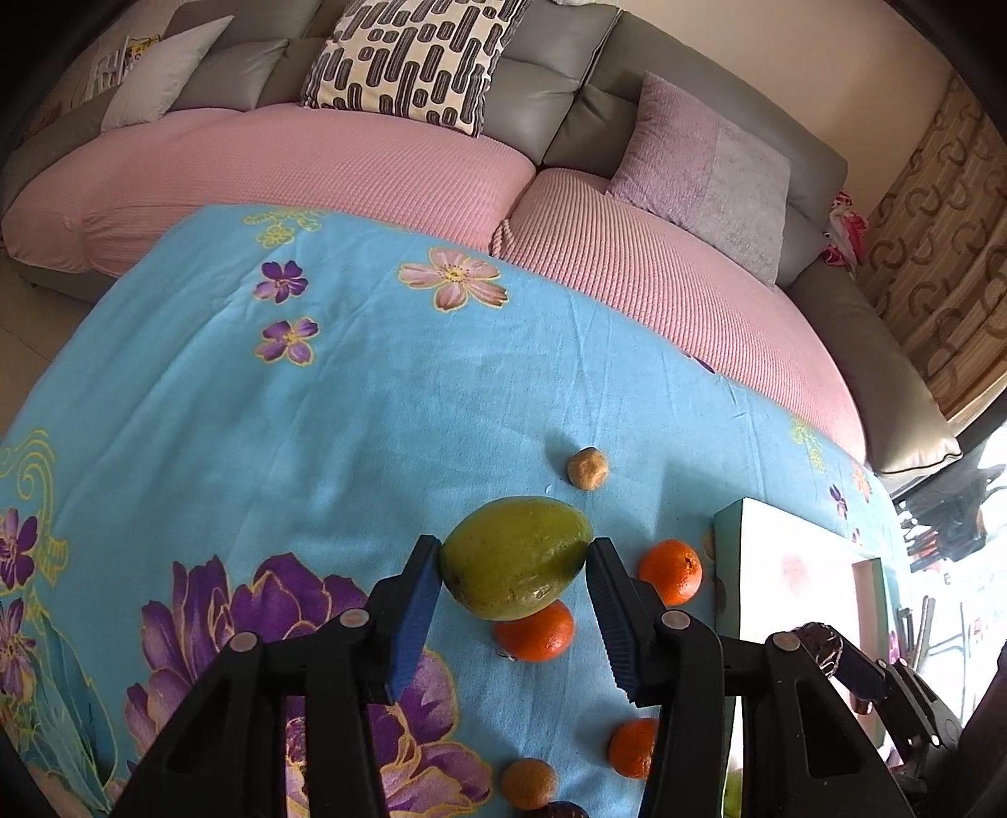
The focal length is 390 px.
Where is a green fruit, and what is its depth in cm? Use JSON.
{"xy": [508, 560], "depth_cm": 10.5}
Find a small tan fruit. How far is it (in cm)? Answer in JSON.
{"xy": [589, 467], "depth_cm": 22.0}
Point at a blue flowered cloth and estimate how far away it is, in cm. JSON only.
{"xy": [295, 393], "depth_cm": 19.3}
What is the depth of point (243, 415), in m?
0.17
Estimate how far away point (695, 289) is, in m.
0.45
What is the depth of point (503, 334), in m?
0.27
